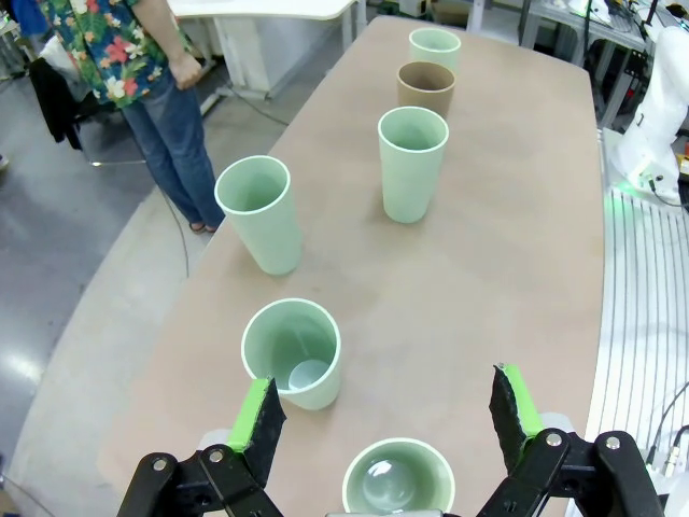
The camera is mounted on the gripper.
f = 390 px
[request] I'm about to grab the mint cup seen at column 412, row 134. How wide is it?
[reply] 0.076 m.
